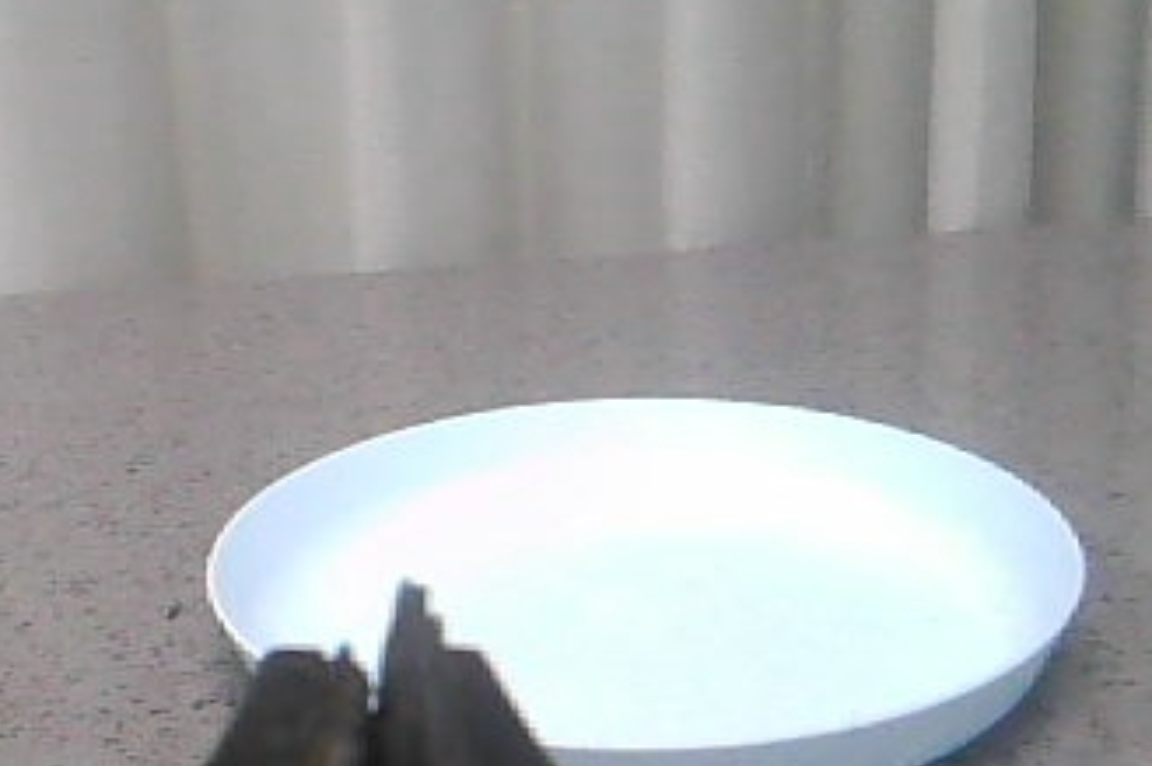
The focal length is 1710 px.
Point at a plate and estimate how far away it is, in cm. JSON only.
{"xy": [660, 582], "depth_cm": 40.5}
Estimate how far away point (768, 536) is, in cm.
42.3
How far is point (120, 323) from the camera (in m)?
0.673
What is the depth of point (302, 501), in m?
0.425
